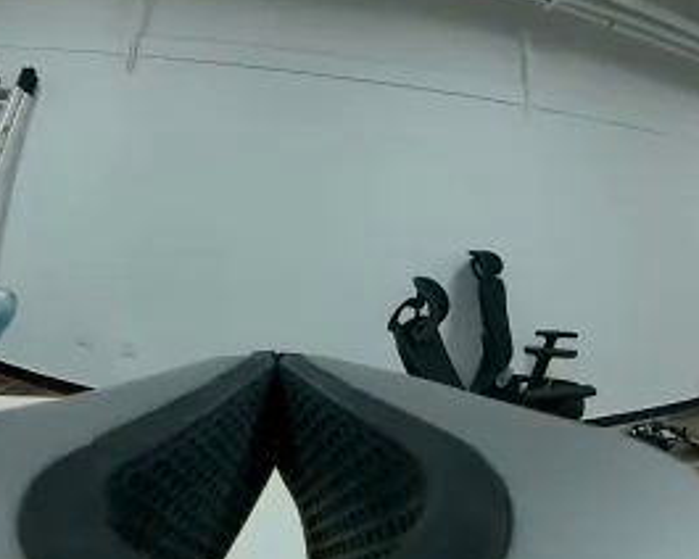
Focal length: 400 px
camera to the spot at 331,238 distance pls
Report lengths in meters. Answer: 2.24 m
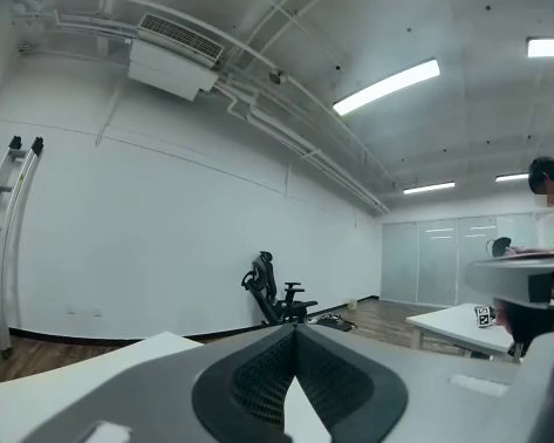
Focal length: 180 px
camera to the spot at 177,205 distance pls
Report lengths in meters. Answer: 1.89 m
